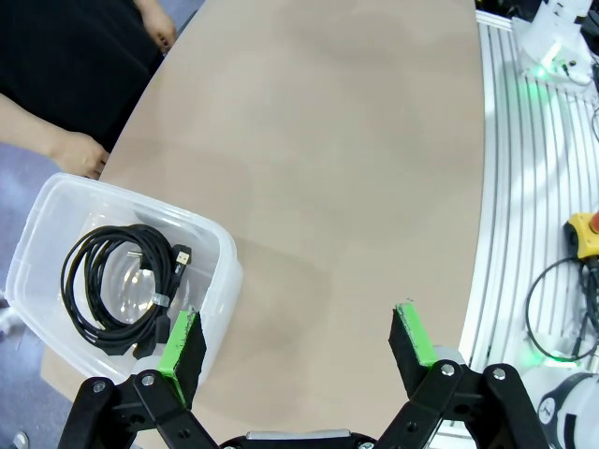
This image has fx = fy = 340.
Question: What depth does the camera see the surface at column 169, row 295 at in inches?
Answer: 14.5 inches

Question: Estimate the distance that separates the surface at column 444, row 332 and the surface at column 22, row 102. Answer in inches.
Answer: 30.9 inches

Question: Give me the depth of the surface at column 331, row 296. Answer in inches.
Answer: 15.9 inches

Question: How do the surface at column 444, row 332 and the surface at column 73, row 29 compare, which is closer to the camera?
Answer: the surface at column 444, row 332

Question: Looking at this photo, what's the depth of the surface at column 22, row 102 in inches?
Answer: 17.7 inches

Question: If you measured straight from the surface at column 471, row 272 to the surface at column 169, row 295 with a ruler, what would you get in inches?
Answer: 14.4 inches

Question: What distance separates the surface at column 330, row 234 from the camera in inches?
Answer: 16.9 inches

